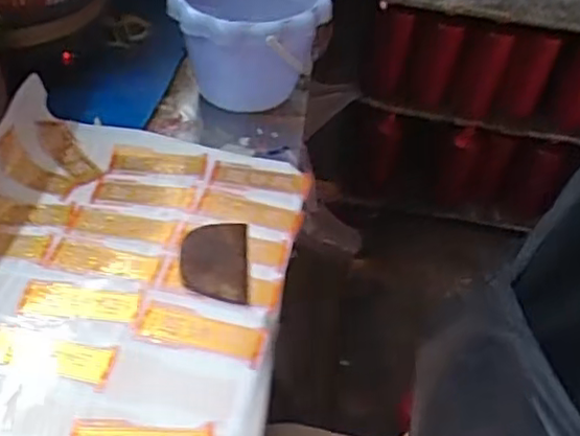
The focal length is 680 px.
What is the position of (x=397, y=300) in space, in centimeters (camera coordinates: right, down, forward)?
(21.1, 16.5, 137.2)

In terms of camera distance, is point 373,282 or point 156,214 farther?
point 373,282

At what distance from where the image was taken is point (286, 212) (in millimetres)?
618

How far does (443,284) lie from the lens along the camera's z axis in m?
1.389

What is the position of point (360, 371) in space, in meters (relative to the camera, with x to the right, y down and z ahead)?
(0.115, 0.256, 1.139)

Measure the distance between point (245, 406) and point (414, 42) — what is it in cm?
105.4

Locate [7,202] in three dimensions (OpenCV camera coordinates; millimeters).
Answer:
(-251, -14, 583)

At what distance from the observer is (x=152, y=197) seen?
61.5cm

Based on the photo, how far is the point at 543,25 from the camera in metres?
1.223

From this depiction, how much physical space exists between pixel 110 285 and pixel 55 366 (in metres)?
0.083

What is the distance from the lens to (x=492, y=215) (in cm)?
148.7

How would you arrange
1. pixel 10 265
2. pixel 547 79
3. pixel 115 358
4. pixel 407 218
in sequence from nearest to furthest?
pixel 115 358 < pixel 10 265 < pixel 547 79 < pixel 407 218

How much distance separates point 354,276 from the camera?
1.372m

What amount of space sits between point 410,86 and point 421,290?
0.415 meters

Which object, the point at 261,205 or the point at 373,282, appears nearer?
the point at 261,205

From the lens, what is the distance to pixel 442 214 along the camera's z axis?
58.36 inches

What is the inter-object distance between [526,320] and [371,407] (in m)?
0.814

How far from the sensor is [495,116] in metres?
1.377

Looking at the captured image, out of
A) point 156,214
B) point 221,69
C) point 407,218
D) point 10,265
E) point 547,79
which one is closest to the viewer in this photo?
point 10,265

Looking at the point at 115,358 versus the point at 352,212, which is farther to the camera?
the point at 352,212

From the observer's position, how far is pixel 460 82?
4.629 ft

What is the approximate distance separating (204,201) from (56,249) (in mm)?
138

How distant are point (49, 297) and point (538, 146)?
3.753ft
